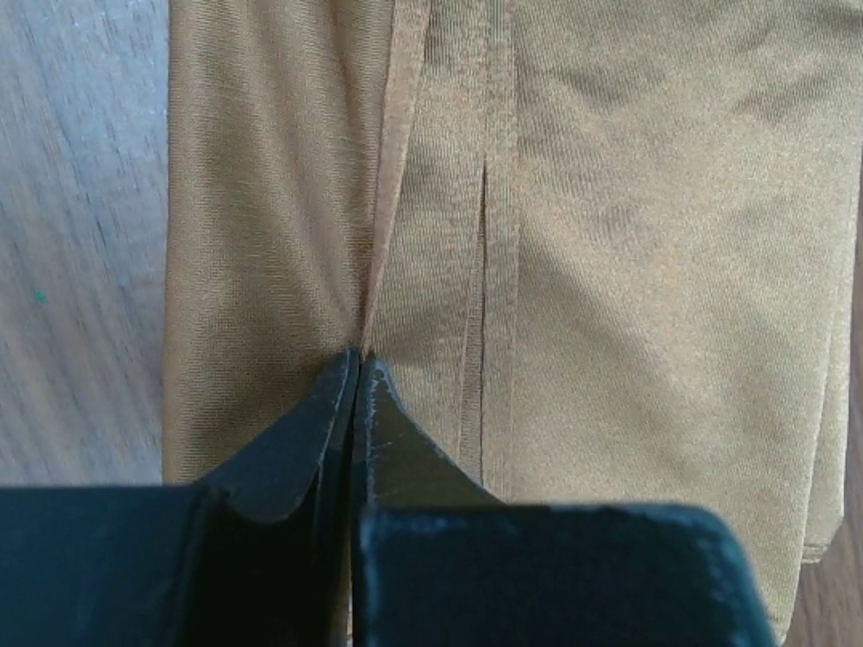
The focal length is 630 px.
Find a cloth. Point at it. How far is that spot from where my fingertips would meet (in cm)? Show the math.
Where the fingertips would meet: at (360, 371), depth ≈ 14.8 cm
Cloth: at (517, 135), depth ≈ 14.8 cm
Forward = object depth - fingertip depth = 14.8 - 14.8 = 0.0 cm
Right of the fingertips ≈ 3.7 cm
Down from the fingertips ≈ -5.6 cm
Total distance = √(forward² + right² + down²) = √(0.0² + 3.7² + (-5.6)²) = 6.7 cm
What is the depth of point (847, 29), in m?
0.157
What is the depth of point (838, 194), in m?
0.160
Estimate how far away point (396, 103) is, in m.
0.141
